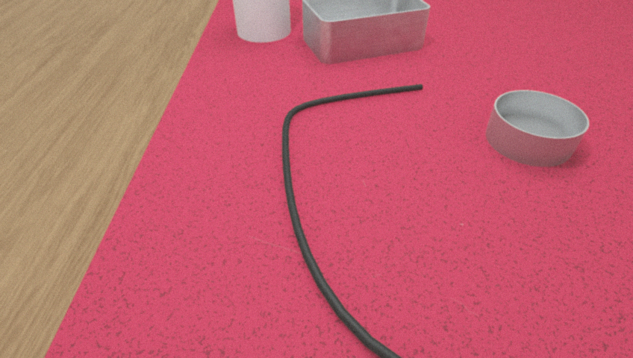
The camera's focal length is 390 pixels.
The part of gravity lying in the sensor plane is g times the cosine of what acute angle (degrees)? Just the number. 43
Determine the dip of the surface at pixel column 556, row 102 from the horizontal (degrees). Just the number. 90
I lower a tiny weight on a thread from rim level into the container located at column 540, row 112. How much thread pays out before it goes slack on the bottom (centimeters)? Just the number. 2.2
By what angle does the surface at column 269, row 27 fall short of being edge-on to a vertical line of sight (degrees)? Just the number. 0
